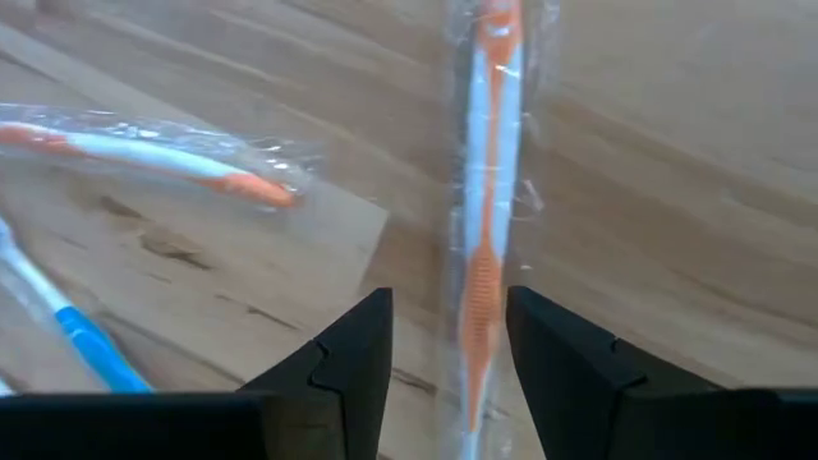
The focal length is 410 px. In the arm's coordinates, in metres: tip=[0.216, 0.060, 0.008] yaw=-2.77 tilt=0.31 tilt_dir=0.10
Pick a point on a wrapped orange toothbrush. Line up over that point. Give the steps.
Wrapped orange toothbrush: pixel (483, 243)
Where the gripper would land: (469, 275)
Error right in the picture ≈ 0.004 m
Error up in the picture ≈ 0.010 m
Picture right, in the arm's axes = (cos(yaw), sin(yaw)) = (cos(-2.77), sin(-2.77)) = (-0.932, -0.363)
Picture up, in the arm's axes = (-sin(yaw), cos(yaw)) = (0.363, -0.932)
Move = error right × picture right + error up × picture up = 0.004 × (-0.932, -0.363) + 0.010 × (0.363, -0.932) = (0.000, -0.011) m
Goal = tip + move = (0.216, 0.060) + (0.000, -0.011) = (0.216, 0.049) m
Length of the move = √(0.000² + (-0.011)²) = 0.011 m
Already lined up (within 0.02 m)? 0.011 < 0.02, so yes
